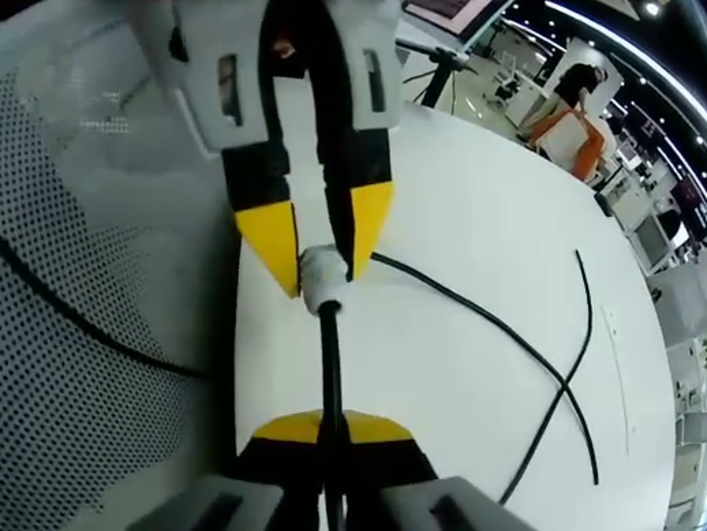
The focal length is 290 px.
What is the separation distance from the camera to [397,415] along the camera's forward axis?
0.191 metres

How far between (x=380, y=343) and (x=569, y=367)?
26.8 cm

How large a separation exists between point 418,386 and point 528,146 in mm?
3388

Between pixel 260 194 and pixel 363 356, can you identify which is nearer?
pixel 260 194

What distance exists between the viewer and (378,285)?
0.248 m

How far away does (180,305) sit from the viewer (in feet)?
0.604

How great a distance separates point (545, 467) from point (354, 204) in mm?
315

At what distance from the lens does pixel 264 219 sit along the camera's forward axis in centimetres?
10.2

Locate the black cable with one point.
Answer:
(333, 356)

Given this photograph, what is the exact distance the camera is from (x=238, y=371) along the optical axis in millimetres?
175

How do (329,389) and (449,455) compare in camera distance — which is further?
(449,455)

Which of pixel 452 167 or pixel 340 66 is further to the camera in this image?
pixel 452 167

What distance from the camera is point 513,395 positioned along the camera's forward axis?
0.229 meters

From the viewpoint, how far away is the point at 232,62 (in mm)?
69

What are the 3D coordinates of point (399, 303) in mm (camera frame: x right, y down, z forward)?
(40, 33, 245)

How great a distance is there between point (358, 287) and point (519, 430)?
211 millimetres

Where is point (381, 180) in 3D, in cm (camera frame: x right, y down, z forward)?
(1.2, -3.4, 11.3)

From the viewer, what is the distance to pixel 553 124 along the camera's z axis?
2122 millimetres
